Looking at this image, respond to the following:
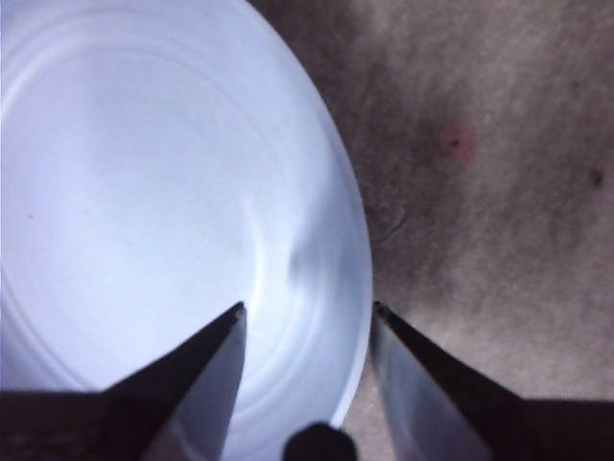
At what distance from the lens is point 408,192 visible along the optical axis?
13.6 cm

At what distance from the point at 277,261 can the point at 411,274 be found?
0.05 m

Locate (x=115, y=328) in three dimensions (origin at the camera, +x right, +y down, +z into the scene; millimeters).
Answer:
(-86, 43, 188)

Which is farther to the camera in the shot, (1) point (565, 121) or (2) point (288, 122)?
(2) point (288, 122)

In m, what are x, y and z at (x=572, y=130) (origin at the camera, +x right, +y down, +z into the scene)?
(0.070, -0.027, 0.118)

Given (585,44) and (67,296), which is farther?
(67,296)

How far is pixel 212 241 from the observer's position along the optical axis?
162 millimetres

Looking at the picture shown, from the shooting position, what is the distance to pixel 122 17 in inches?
6.06

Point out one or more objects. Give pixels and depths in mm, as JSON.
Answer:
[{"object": "table", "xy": [499, 173], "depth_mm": 126}]

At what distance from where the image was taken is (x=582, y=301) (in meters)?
0.13

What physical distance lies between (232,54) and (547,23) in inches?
3.67

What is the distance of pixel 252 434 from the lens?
0.17 m

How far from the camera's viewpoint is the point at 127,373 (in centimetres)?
19.3

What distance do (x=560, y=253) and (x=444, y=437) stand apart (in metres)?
0.07

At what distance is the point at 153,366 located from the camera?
0.293 ft

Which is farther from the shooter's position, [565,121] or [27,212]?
[27,212]

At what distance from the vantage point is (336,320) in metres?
0.15

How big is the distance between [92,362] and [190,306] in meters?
0.07
